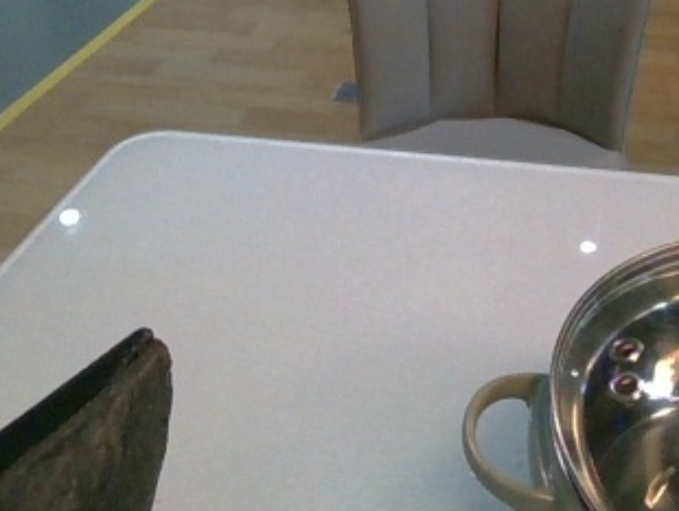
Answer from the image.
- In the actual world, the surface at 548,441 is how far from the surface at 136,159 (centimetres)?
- 60.0 centimetres
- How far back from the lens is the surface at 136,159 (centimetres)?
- 87.0 centimetres
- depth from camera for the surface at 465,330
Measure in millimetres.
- 639 millimetres
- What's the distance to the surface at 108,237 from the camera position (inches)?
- 30.1 inches
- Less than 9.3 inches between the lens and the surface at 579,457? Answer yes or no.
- No
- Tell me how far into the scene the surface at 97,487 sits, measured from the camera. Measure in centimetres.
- 8.8 centimetres
